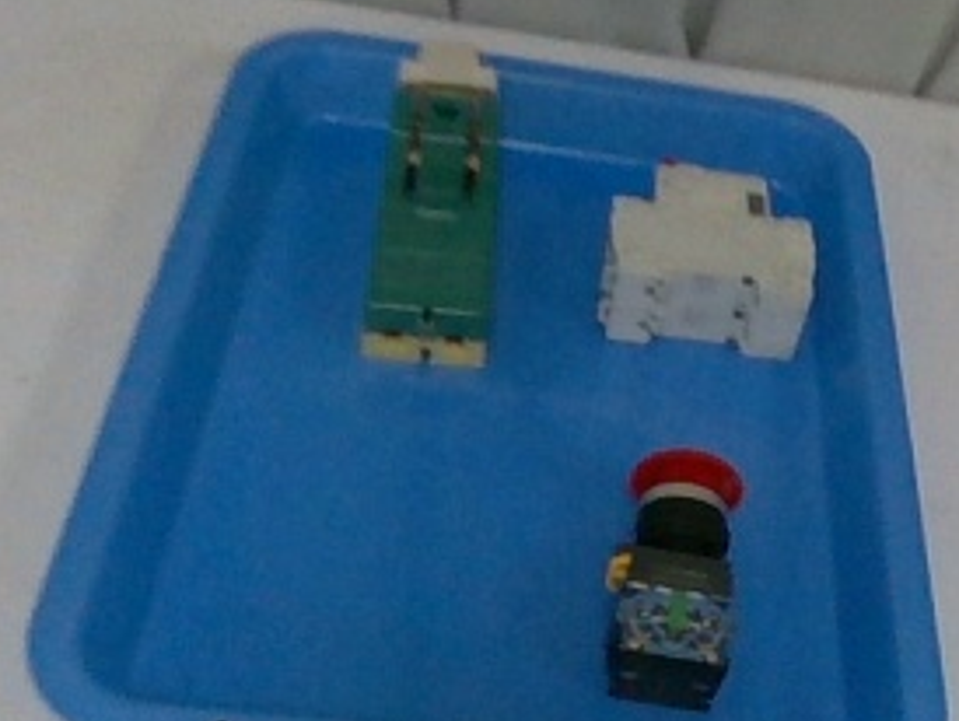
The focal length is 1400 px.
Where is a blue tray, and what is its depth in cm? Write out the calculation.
Position in the image: (250, 610)
Edge pixels: (122, 376), (912, 455)
Size in the image = √((912 - 122)² + (455 - 376)²) = 794 px
Actual size ≈ 25.3 cm
Distance from the camera = focal length · actual size / size in the image = 1400 · 25.3 / 794 = 44.6 cm
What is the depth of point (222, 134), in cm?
50.4
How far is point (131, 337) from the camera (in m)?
0.48
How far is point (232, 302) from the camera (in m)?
0.49
